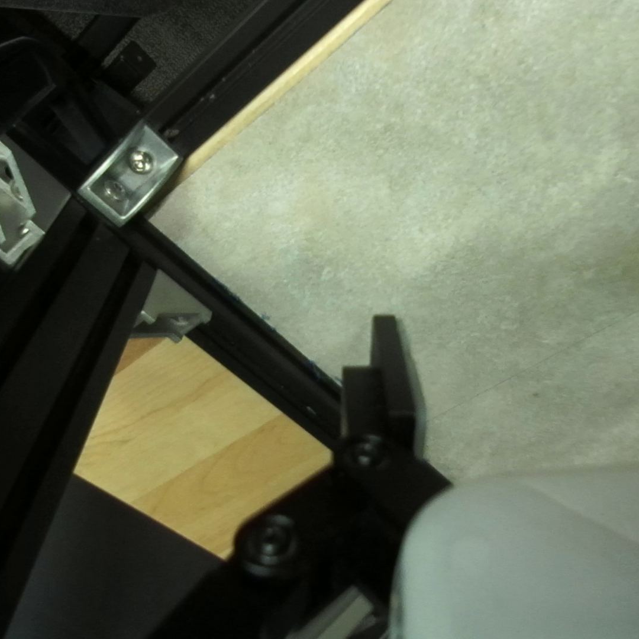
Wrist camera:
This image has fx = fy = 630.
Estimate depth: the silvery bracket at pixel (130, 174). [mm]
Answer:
229mm
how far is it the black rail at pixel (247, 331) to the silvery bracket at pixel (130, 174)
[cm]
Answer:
7.9cm
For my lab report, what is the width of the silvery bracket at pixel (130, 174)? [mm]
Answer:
20mm
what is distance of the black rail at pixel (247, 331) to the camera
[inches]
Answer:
10.5in
